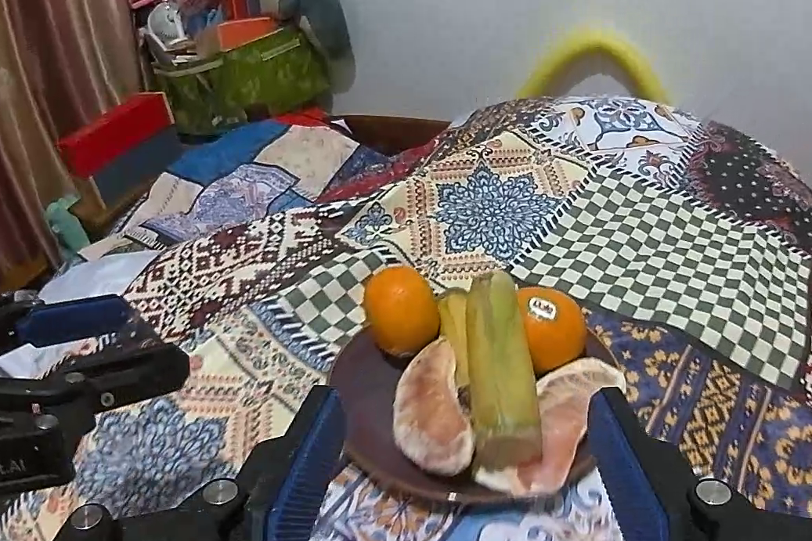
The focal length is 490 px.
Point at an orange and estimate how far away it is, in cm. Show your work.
Pixel: (400, 306)
Edge pixels: (367, 320), (435, 301)
Size in pixels = sqrt((435 - 367)**2 + (320 - 301)**2) = 71 px
Real size ~ 4.9 cm
Distance = focal length * real size / size in pixels = 490 * 4.9 / 71 = 33.8 cm
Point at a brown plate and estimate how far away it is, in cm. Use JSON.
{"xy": [366, 376], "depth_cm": 32.3}
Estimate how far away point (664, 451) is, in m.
0.088
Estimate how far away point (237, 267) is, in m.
0.421
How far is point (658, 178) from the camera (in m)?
0.499
